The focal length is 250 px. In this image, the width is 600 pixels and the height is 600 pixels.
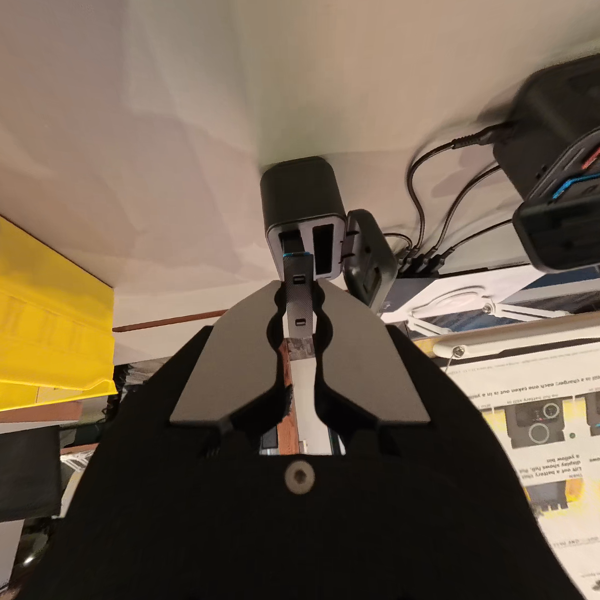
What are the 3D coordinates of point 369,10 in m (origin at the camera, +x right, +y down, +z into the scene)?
(0.028, -0.118, 0.102)

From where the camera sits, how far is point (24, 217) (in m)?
0.168

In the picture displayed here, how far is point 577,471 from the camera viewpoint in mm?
278

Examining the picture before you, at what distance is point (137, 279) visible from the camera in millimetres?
249

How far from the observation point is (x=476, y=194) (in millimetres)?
208

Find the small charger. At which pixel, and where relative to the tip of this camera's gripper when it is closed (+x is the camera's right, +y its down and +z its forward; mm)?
[301,208], offset (1, -43, -4)

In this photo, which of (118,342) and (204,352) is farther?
(118,342)

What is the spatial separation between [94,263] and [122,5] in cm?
18.7

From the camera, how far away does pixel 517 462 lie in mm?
280

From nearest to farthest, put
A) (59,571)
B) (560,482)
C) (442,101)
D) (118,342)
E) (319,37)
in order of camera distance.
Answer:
(59,571) < (319,37) < (442,101) < (560,482) < (118,342)

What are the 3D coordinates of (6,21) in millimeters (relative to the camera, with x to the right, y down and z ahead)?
(-107, -101, 91)

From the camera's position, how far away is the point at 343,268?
0.559 feet

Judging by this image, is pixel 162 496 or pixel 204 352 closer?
pixel 162 496

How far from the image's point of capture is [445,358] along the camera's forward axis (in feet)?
0.909

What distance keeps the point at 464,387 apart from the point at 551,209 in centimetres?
19.4

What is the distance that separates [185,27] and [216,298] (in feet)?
0.796

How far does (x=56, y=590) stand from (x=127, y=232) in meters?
0.205

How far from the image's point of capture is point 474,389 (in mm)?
277
